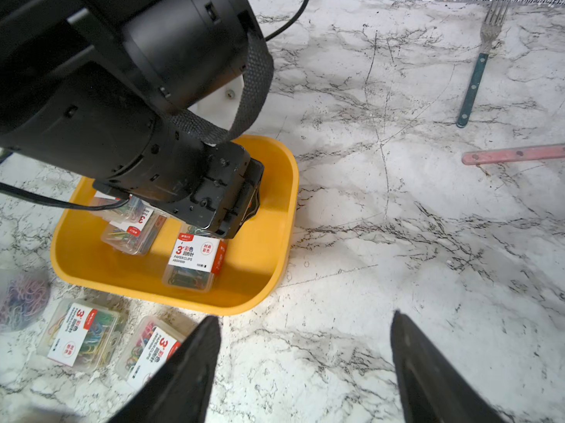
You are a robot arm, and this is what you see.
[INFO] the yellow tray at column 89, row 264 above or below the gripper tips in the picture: above
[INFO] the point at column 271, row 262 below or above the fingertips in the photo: above
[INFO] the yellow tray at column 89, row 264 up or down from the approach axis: down
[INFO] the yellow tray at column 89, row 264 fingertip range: 0.303 m
